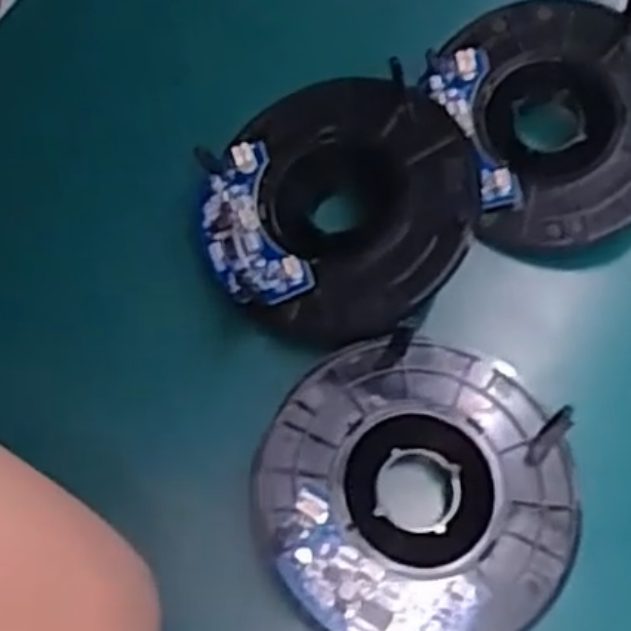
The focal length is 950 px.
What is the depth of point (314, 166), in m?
0.34
